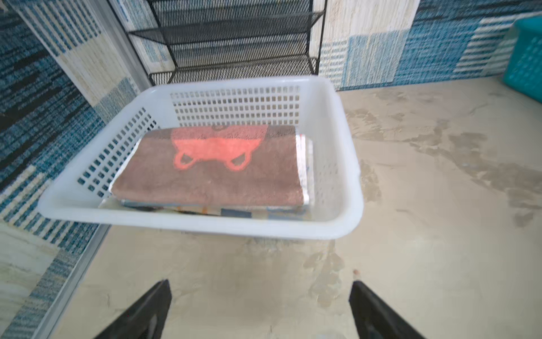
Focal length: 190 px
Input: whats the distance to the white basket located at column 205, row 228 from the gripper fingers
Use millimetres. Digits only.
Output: 85
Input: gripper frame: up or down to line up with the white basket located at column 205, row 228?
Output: down
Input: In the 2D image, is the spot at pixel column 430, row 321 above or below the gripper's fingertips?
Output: below
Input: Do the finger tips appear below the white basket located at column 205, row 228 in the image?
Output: yes
